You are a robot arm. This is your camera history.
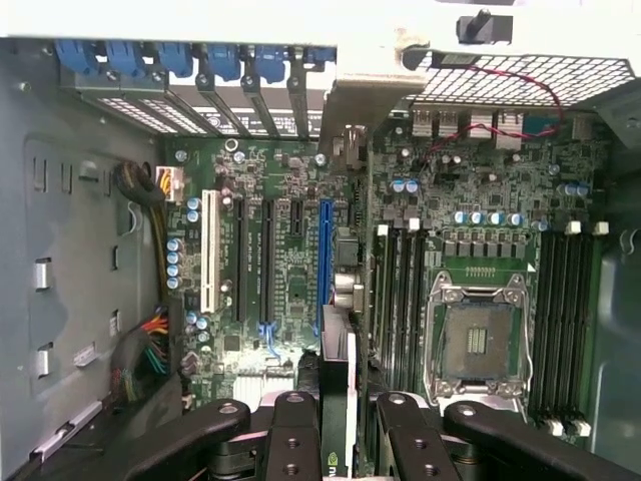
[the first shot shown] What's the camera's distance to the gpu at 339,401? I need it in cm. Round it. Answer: 12
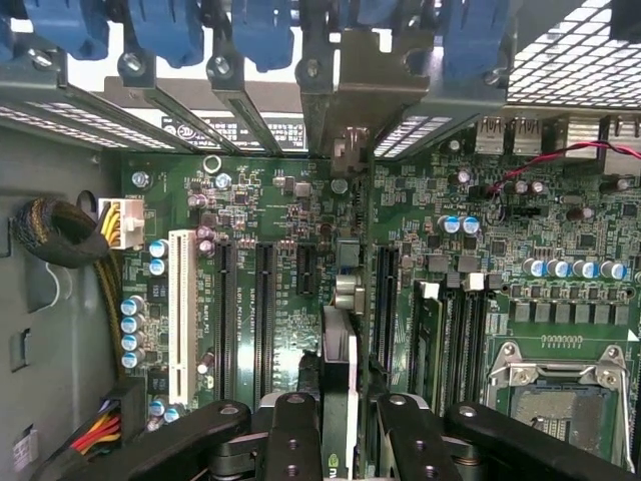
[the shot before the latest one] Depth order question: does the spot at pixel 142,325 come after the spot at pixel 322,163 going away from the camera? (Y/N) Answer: N.
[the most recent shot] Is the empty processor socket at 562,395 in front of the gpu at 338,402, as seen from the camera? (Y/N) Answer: N.
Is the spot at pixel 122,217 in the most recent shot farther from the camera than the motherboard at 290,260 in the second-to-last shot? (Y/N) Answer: N.
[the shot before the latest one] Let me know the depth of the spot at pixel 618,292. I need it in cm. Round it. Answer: 28
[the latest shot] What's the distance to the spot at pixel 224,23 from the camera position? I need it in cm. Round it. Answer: 8
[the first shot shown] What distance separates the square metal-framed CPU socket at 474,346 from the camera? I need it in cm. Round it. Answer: 29
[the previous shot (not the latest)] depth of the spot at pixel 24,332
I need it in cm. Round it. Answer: 16
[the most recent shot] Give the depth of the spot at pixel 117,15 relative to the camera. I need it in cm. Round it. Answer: 8
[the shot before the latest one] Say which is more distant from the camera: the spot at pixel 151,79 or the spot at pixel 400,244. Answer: spot at pixel 400,244
